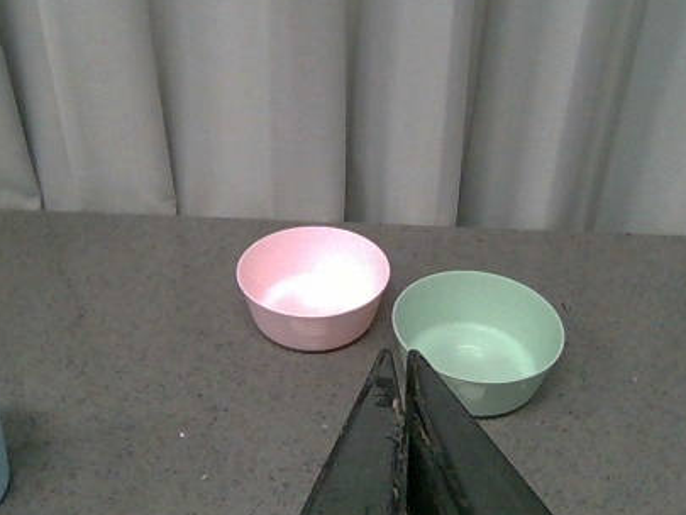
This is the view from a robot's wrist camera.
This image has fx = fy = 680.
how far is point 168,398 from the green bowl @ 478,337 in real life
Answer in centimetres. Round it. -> 24 cm.
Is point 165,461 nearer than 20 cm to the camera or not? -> Nope.
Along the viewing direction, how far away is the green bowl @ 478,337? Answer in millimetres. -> 532 mm.
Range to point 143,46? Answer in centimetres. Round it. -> 59 cm.
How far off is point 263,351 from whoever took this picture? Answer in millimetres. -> 523 mm.
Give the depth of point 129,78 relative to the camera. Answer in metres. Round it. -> 0.60 m.
